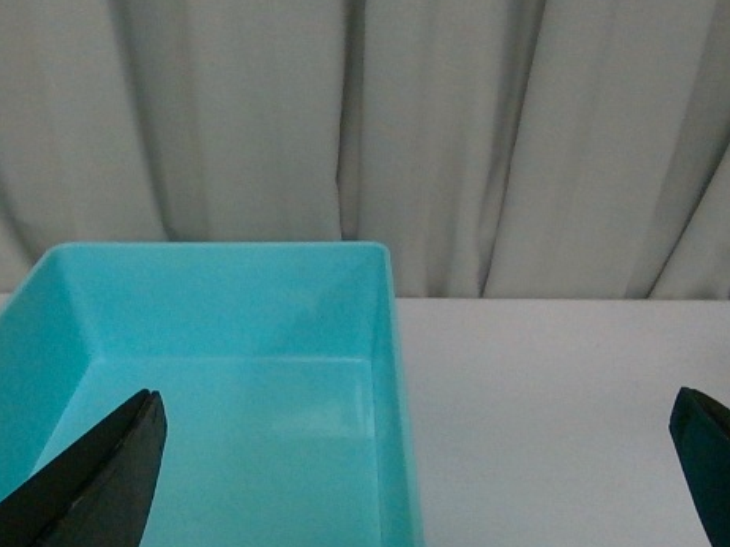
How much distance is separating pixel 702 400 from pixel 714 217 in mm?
481

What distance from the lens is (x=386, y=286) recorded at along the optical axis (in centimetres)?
41.5

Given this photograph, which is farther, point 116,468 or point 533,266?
point 533,266

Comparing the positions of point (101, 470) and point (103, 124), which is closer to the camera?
point (101, 470)

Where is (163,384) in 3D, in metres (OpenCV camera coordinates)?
(-0.150, 0.083, 0.466)

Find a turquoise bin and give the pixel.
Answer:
[228, 288]

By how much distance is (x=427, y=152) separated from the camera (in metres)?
0.481

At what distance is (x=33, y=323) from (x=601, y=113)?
1.373ft

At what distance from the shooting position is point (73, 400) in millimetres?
453

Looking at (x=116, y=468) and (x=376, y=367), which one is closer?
(x=116, y=468)

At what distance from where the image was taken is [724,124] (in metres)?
0.480

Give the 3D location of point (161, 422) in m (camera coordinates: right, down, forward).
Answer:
(-0.033, 0.024, 0.102)

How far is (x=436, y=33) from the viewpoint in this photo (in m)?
0.427

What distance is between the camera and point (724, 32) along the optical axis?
0.438 metres

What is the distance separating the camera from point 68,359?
0.454 metres

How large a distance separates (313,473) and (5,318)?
21.4 cm

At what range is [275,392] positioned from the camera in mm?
462

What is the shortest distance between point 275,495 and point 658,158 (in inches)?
14.41
